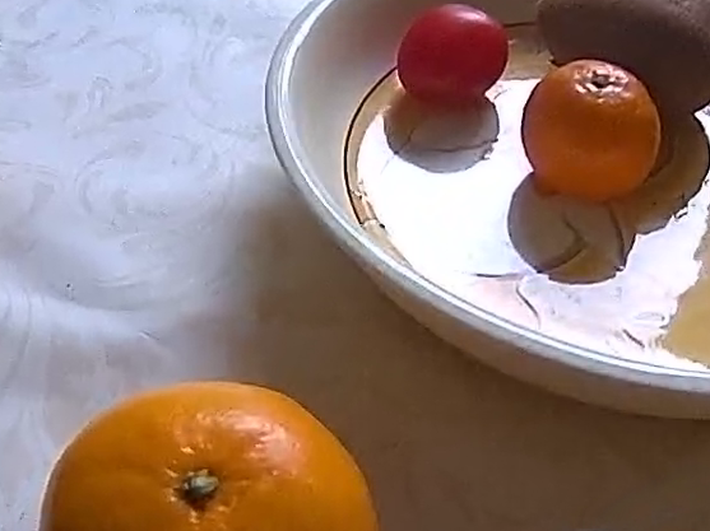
the small red fruit @ <455, 49>, width
Tell me briefly.

About 3.0 centimetres, judging by the image.

Give me the depth of the kiwi. Answer in a sentence.

The kiwi sits about 23.3 centimetres away.

Tell me the distance from the camera to the small red fruit @ <455, 49>. Answer in a sentence.

The camera is 25.3 centimetres from the small red fruit @ <455, 49>.

